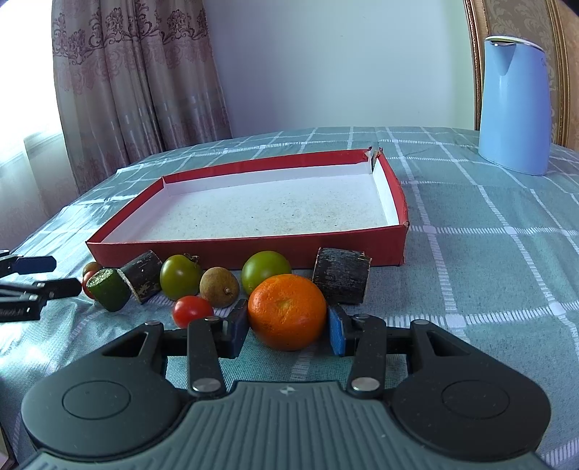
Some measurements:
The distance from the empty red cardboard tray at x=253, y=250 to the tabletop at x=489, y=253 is 19.5 centimeters.
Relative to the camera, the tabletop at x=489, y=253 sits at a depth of 18.1 centimeters.
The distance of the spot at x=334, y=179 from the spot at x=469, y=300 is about 23.3 centimeters.
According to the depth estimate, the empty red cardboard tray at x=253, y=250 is 19.8 centimeters from the camera.
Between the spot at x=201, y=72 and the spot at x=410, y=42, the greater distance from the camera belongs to the spot at x=201, y=72.
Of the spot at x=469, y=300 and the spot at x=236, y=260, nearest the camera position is the spot at x=469, y=300.
